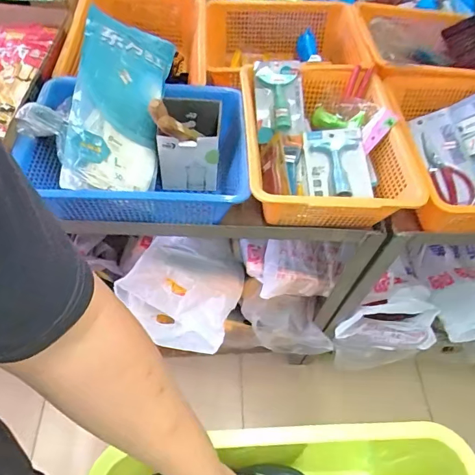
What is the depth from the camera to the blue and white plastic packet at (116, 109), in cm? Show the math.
Edges: (96, 7), (66, 189)
Real span parallel to the image plane ≈ 31.4 cm
Span in the image = √((96 − 66)² + (189 − 7)²) = 184 px
Focal length ≈ 400 px
Depth = focal length × real span ÷ span in the image = 400 × 31.4 ÷ 184 = 68.3 cm
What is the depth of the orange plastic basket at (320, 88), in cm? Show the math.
Edges: (248, 173), (423, 174)
Real span parallel to the image plane ≈ 33.1 cm
Span in the image = √((423 − 248)² + (174 − 173)²) = 175 px
Depth = focal length × real span ÷ span in the image = 400 × 33.1 ÷ 175 = 75.7 cm
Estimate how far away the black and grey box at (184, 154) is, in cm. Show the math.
Edges: (185, 98), (185, 191)
Real span parallel to the image plane ≈ 17.1 cm
Span in the image = 191 − 98 = 93 px
Depth = focal length × real span ÷ span in the image = 400 × 17.1 ÷ 93 = 73.5 cm
